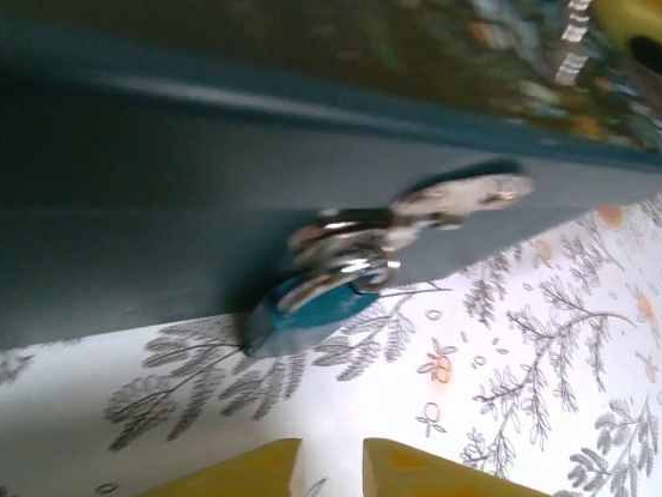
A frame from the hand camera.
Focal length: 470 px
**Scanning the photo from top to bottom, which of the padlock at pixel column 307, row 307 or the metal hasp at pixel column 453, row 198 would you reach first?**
the metal hasp

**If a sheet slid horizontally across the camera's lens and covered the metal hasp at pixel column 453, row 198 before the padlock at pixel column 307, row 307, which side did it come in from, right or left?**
right

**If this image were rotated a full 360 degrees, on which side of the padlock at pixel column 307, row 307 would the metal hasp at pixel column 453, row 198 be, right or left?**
right

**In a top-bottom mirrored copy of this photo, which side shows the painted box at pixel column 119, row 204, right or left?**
left

